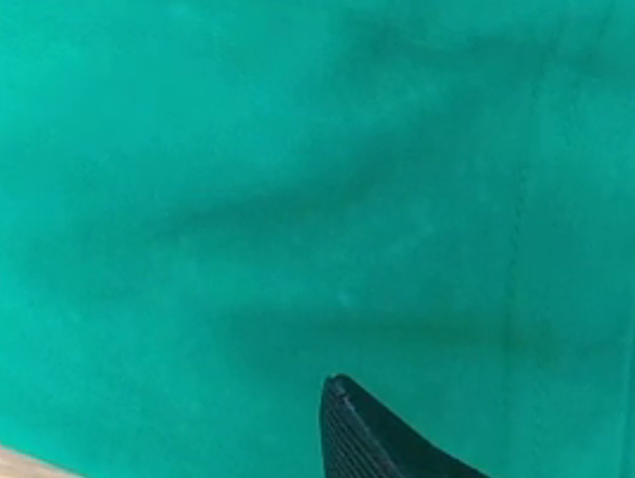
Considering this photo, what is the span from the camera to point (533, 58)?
0.16 m

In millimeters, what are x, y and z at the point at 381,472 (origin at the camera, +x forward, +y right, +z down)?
(105, 7, 26)

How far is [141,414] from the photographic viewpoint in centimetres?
20.5

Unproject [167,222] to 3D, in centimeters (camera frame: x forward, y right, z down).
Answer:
(19.1, -3.1, -0.3)

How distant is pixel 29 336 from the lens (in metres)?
0.21

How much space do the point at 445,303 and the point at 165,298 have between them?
0.191 feet

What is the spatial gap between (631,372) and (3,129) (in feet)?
0.44

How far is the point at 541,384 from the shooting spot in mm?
177

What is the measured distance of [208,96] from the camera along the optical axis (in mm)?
181

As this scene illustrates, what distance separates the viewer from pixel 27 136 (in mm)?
195

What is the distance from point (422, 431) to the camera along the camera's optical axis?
0.19 metres

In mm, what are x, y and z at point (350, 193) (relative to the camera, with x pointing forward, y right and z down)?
(178, 6, -8)

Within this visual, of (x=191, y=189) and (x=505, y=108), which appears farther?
(x=191, y=189)

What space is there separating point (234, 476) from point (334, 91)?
8.6 centimetres

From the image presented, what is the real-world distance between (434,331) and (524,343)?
1.6 cm

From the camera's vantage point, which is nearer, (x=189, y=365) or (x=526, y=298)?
(x=526, y=298)

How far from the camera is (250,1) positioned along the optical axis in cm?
17.3

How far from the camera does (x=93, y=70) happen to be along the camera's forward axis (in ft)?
0.61
